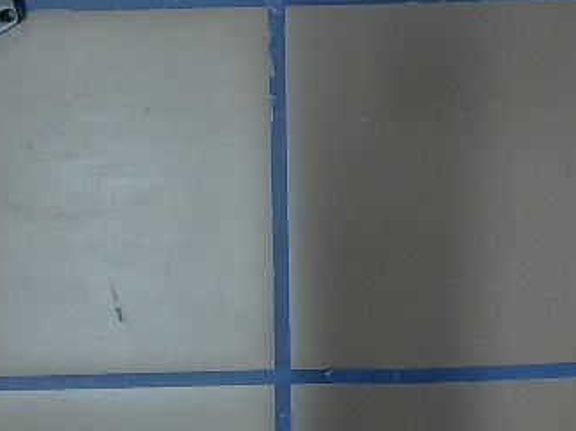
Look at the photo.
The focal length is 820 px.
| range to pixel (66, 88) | 19.2 in |
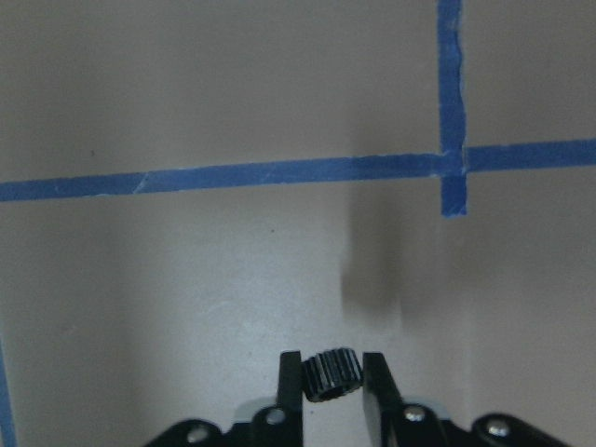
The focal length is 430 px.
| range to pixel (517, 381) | 7.1 in |
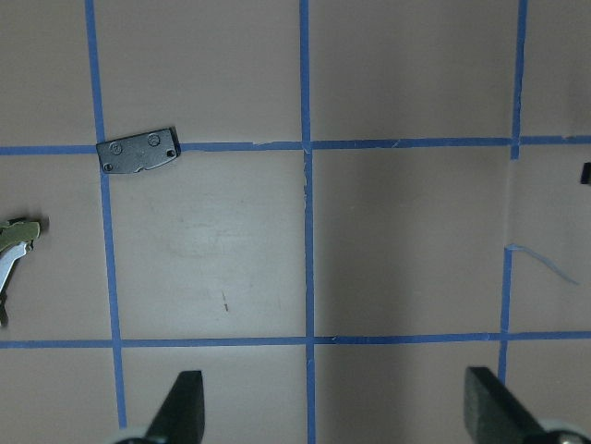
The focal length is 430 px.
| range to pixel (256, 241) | 20.3 in |
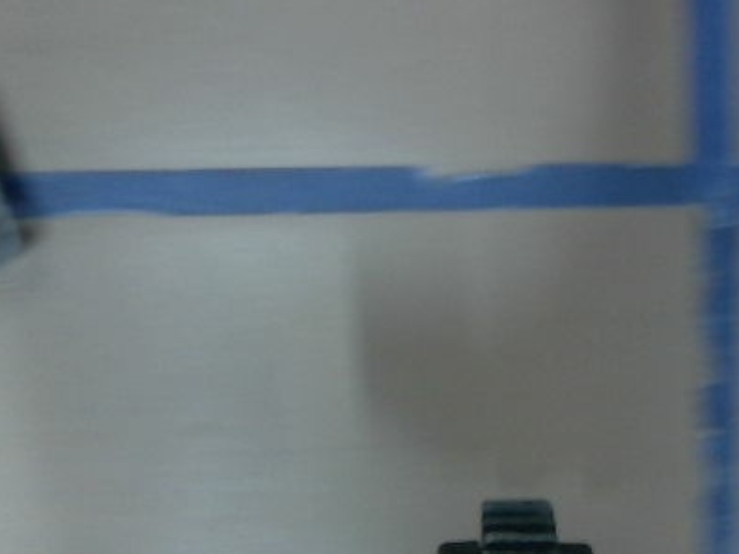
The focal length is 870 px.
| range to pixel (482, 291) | 7.6 in |
